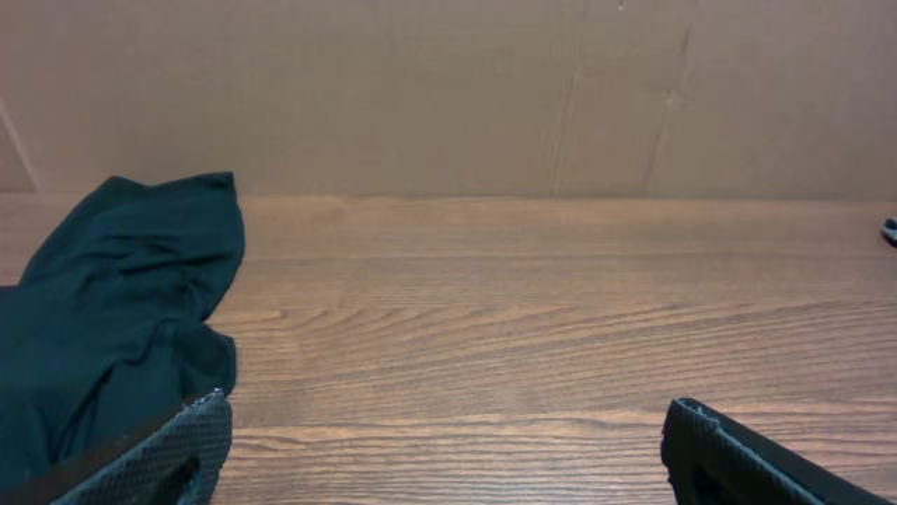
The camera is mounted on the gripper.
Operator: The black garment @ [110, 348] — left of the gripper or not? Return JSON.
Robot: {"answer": true}
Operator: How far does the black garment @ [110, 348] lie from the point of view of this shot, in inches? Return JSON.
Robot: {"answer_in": 11.6}
